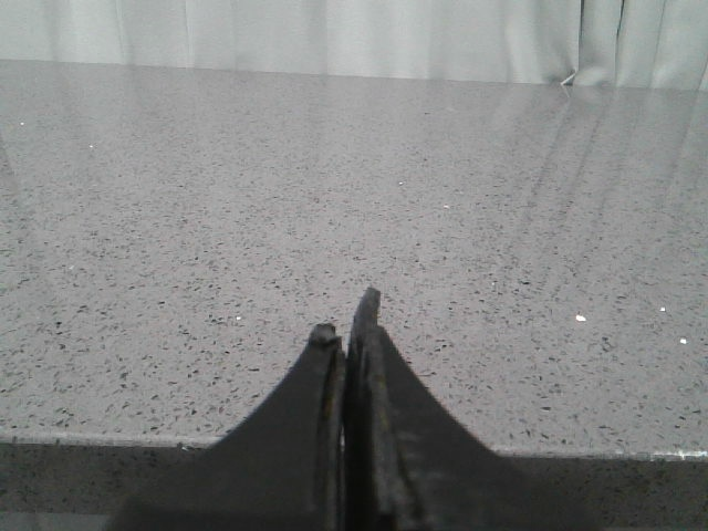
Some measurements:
Q: Depth difference? the point at x=367, y=209 vs. the point at x=128, y=392.
A: The point at x=367, y=209 sits 15.5 centimeters further back.
Q: The point at x=539, y=73 is how far from the camera?
A: Looks like 76.0 centimeters.
Q: What distance separates the point at x=419, y=198 from the camera?
A: I'd estimate 38.0 centimeters.
Q: Of the point at x=563, y=61 and the point at x=377, y=378, which has the smaller depth?
A: the point at x=377, y=378
Q: Depth of the point at x=405, y=399 from the viewer?
A: Roughly 8.6 centimeters.
Q: How far is it from the point at x=405, y=399 over to the point at x=367, y=209?
A: Around 27.8 centimeters, point to point.
